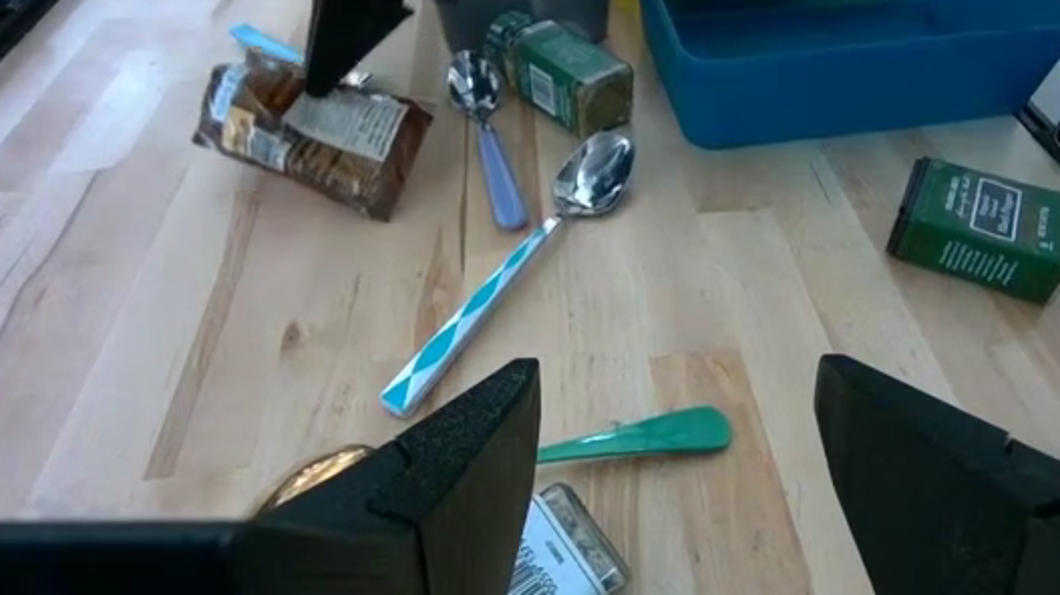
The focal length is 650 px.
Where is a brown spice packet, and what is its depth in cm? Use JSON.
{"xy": [340, 141], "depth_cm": 37.2}
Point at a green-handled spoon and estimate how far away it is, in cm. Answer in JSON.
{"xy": [688, 431], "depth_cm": 27.4}
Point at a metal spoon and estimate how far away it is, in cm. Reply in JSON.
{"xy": [590, 183], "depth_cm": 36.8}
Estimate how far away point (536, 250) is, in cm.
34.5
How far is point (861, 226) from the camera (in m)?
0.365
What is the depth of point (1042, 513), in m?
0.059
